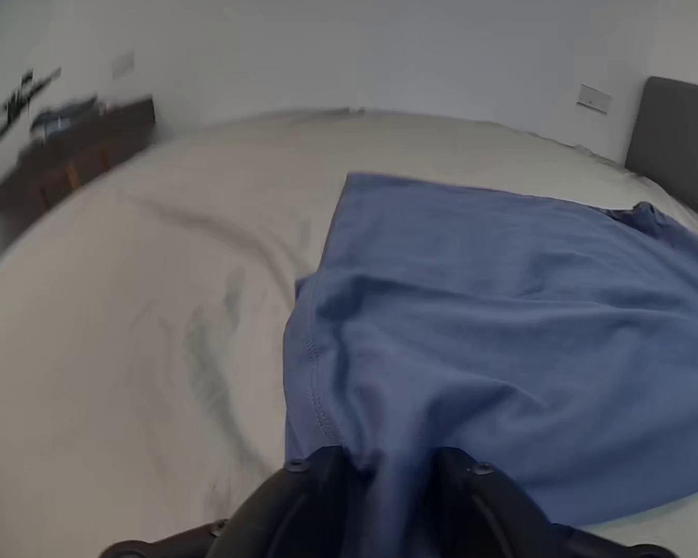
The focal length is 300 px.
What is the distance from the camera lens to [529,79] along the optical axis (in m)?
0.884

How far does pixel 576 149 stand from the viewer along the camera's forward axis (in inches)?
29.99

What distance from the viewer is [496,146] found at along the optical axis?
0.505 meters

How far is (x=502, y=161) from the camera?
0.413 m

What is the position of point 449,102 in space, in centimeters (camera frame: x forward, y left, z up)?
(102.5, -36.8, 72.5)

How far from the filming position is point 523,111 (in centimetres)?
97.2

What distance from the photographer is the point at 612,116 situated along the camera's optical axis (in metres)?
0.842

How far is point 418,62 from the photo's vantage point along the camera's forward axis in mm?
948

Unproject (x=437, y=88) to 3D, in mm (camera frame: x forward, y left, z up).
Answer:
(1000, -315, 768)

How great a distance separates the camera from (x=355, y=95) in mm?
1069

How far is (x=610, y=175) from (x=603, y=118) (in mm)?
723

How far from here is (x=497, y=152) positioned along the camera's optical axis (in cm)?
45.7

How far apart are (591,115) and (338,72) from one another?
108.2 centimetres

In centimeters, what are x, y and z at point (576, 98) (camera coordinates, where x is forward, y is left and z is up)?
(86.2, -90.1, 82.2)

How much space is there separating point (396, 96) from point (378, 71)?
0.420 feet
